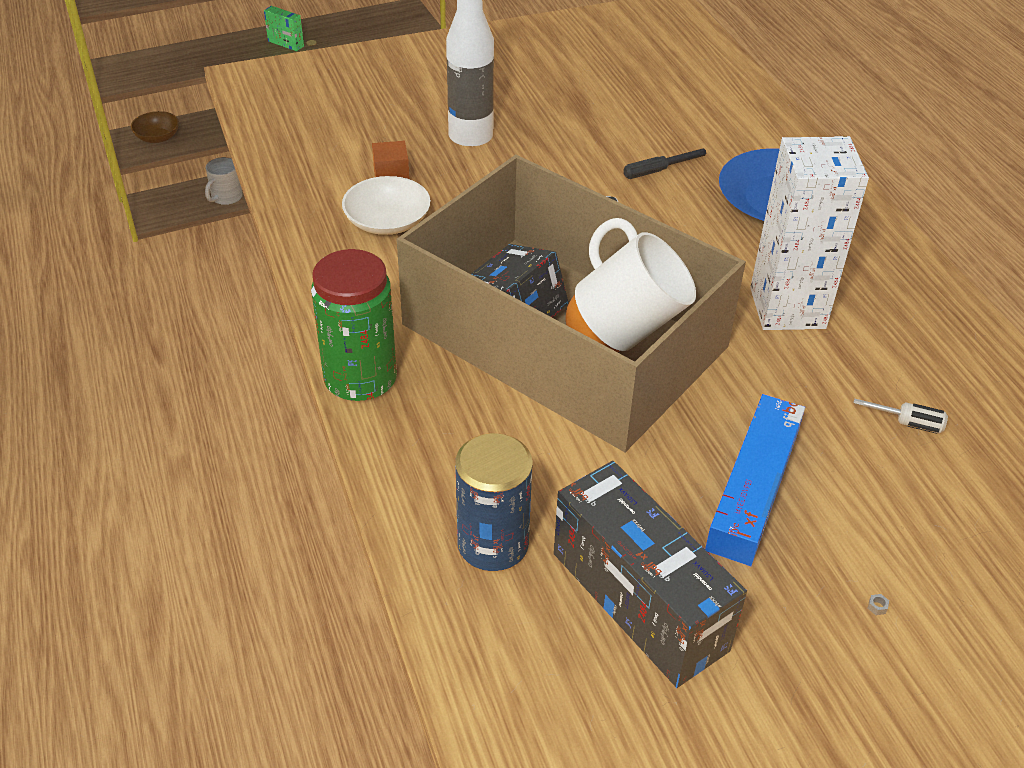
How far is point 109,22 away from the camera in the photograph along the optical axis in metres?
3.45

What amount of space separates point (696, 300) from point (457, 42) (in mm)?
464

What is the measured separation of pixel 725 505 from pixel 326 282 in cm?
43.1

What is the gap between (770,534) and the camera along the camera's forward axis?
1.10m

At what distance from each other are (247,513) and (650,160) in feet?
3.56

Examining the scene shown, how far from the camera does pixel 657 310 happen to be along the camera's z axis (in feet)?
3.66

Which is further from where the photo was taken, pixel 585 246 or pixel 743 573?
pixel 585 246

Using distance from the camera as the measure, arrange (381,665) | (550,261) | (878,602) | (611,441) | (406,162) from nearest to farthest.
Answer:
(878,602), (611,441), (550,261), (406,162), (381,665)

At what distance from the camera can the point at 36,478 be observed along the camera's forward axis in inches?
87.39

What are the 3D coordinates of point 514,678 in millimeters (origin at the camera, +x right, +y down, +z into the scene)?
(2, 249, 987)

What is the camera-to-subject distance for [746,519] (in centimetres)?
106.5

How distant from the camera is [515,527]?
102.3 cm

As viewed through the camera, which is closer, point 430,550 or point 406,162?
point 430,550

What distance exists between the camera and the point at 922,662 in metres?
1.00

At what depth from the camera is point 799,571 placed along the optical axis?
107.0cm

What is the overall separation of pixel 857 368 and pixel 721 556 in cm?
30.9

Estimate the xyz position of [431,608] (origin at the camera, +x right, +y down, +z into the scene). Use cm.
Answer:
(-7.1, 19.9, 103.5)

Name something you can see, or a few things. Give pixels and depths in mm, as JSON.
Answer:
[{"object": "cube", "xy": [390, 159], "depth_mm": 1448}]
